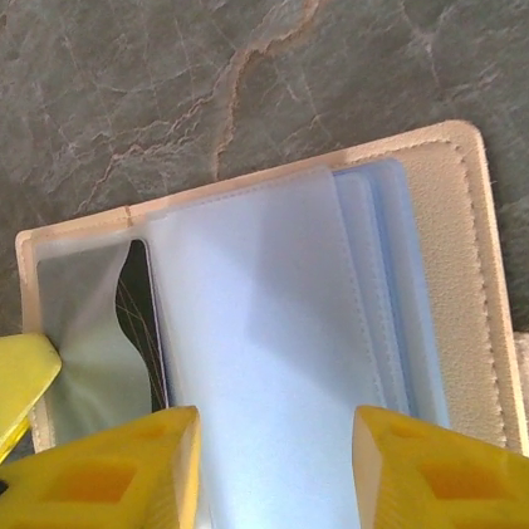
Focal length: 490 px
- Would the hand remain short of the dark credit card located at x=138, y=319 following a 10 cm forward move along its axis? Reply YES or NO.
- NO
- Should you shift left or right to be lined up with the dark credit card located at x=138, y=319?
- left
